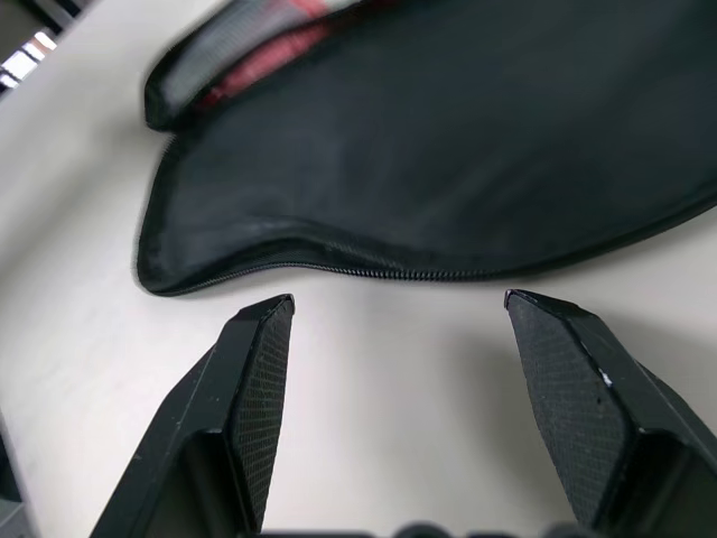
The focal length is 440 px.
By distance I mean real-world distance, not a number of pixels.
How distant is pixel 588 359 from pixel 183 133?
0.272m

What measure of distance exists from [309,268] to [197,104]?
0.167m

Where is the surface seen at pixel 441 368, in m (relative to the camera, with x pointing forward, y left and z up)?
(0.126, -0.025, -0.028)

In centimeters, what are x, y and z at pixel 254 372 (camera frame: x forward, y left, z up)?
(7.1, 1.6, -1.7)

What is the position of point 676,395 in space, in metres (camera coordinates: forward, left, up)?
(0.064, -0.048, -0.019)

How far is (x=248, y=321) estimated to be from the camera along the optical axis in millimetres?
82

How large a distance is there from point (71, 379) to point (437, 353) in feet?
0.595

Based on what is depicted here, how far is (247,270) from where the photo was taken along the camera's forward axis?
0.184 meters

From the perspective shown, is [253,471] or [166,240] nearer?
[253,471]

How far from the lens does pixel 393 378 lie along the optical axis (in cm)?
13.1

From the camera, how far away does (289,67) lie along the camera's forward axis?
250 mm

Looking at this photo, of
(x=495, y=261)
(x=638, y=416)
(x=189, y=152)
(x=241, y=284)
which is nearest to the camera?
(x=638, y=416)

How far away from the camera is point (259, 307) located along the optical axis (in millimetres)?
89

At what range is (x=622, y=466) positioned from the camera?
0.061 meters

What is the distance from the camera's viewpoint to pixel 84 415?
0.637 feet

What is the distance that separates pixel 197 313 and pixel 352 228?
83mm

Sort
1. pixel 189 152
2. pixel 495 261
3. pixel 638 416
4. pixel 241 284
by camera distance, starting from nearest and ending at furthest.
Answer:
1. pixel 638 416
2. pixel 495 261
3. pixel 241 284
4. pixel 189 152

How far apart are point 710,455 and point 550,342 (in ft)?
0.095

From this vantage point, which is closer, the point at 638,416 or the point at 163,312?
the point at 638,416

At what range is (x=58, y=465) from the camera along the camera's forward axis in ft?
0.618

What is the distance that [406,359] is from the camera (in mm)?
133

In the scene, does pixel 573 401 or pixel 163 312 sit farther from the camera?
pixel 163 312
